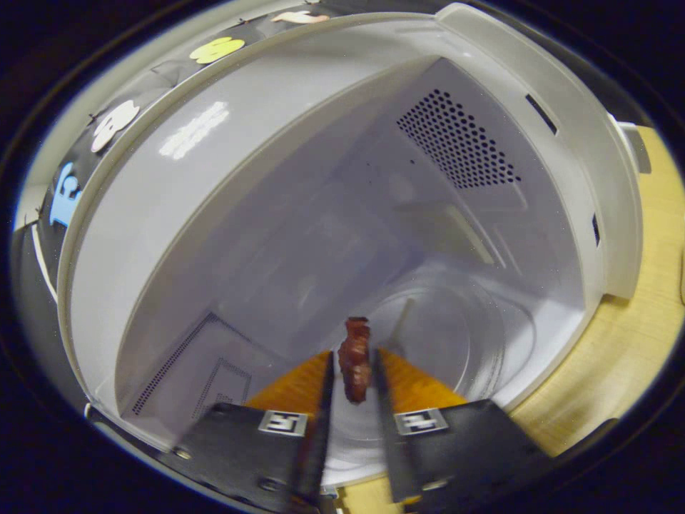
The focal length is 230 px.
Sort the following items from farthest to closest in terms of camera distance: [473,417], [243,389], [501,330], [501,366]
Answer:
[243,389], [501,330], [501,366], [473,417]

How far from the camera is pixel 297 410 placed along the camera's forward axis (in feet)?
0.226

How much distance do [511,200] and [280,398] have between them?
14.6 centimetres

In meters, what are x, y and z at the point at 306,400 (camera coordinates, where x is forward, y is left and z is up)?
(0.078, 0.016, -0.069)

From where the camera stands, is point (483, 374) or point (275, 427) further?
point (483, 374)

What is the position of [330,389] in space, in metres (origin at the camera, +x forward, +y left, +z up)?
(0.093, 0.006, -0.073)

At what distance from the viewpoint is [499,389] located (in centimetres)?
9.7

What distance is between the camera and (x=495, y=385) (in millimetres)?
102

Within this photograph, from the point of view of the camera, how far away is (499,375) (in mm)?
107

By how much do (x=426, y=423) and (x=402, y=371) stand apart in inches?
2.06

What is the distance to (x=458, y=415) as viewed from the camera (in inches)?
2.05

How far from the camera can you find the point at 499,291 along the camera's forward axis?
0.504ft

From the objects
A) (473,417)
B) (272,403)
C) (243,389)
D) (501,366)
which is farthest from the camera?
(243,389)

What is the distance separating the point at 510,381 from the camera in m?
0.095

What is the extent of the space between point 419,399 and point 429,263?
20.3 centimetres

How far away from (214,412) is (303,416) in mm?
34

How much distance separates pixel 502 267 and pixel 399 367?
0.107 m

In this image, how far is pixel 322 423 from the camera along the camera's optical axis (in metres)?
0.061

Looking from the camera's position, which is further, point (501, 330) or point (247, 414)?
point (501, 330)

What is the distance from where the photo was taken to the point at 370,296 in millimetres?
295

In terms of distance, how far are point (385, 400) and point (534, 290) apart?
0.131 metres

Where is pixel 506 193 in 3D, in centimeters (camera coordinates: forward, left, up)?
(8.2, -7.5, 3.4)

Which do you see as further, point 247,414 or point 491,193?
point 491,193
